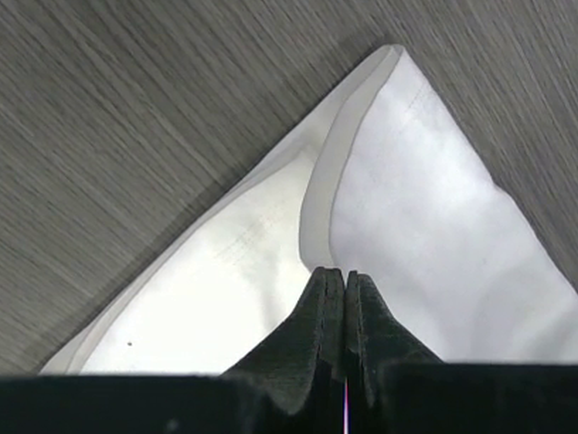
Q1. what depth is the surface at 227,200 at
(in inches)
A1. 9 inches

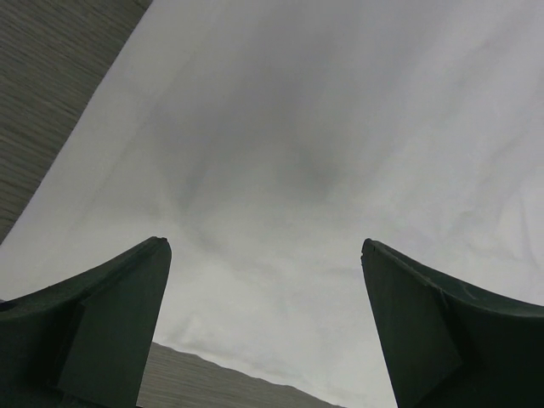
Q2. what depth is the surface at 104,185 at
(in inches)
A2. 6 inches

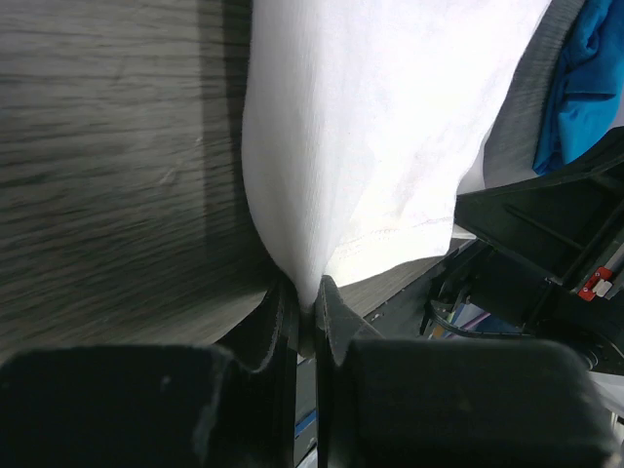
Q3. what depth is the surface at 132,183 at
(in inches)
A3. 3 inches

